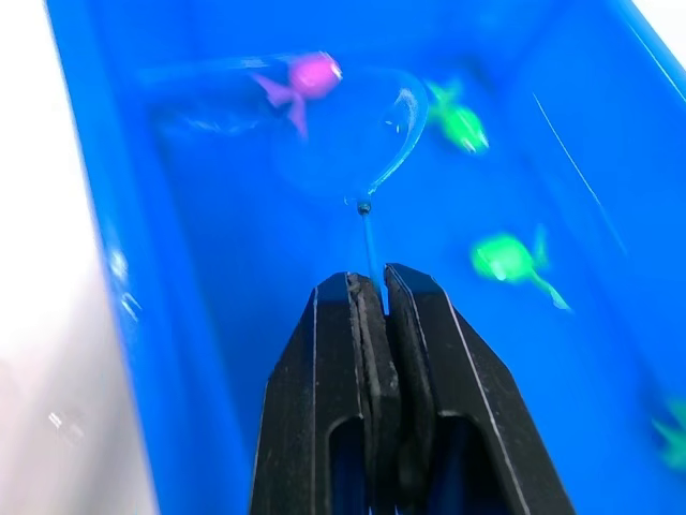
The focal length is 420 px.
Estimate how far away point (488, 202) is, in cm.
19.6
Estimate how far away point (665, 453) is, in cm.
17.0
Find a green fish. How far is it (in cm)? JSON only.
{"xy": [461, 126], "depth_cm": 20.0}
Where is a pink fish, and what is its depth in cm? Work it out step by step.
Position in the image: (315, 75)
Edge pixels: (279, 105), (330, 57)
Apparent size = √((330 - 279)² + (105 - 57)²) = 70 px
Real size ≈ 3.0 cm
Depth = focal length × real size / apparent size = 420 × 3.0 / 70 = 18.0 cm
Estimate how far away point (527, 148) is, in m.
0.213
